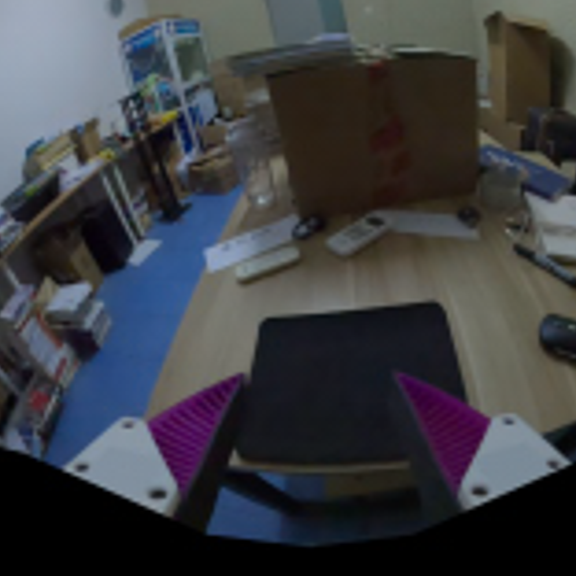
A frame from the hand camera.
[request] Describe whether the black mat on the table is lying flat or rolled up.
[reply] Lying flat
[request] Depth difference? the spot at pixel column 101, row 123 vs. the spot at pixel column 337, row 227. Answer in a sentence.
[reply] The spot at pixel column 101, row 123 is 178.0 cm farther back.
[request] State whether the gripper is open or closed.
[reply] The gripper is open.
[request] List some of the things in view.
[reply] Cardboard boxes, remote control, black mat, papers, wooden table, shelves
[request] Distance from the spot at pixel column 459, row 456 to the blue floor at pixel column 149, row 278? Answer in a sentence.
[reply] It comes to 212.5 cm.
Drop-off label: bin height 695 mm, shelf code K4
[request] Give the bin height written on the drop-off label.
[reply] 695 mm
